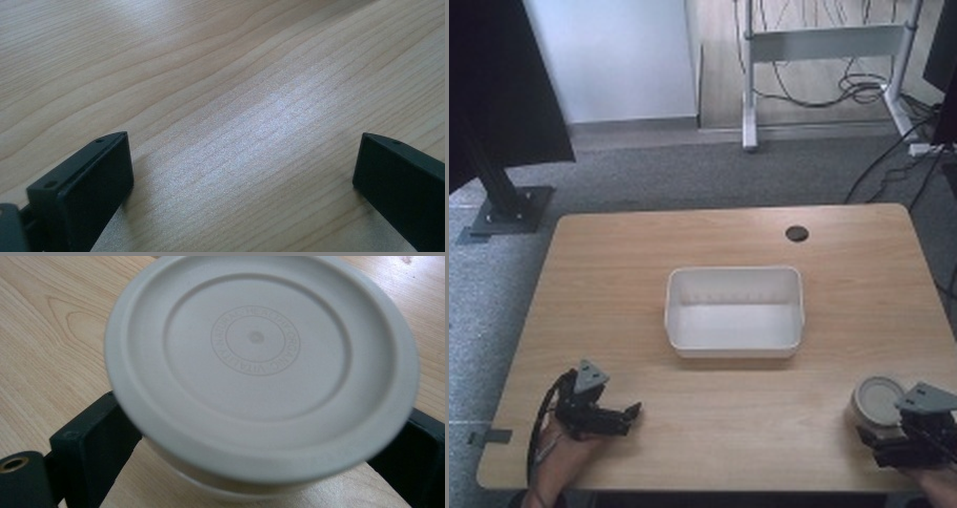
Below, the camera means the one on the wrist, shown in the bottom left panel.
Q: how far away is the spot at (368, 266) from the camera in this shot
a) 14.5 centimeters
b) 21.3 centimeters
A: b) 21.3 centimeters
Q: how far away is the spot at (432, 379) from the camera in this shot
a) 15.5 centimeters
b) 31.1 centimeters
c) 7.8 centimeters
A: a) 15.5 centimeters
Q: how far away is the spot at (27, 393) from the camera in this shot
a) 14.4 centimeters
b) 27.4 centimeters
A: a) 14.4 centimeters
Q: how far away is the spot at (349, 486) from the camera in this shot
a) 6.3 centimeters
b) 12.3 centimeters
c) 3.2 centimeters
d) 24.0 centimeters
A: b) 12.3 centimeters
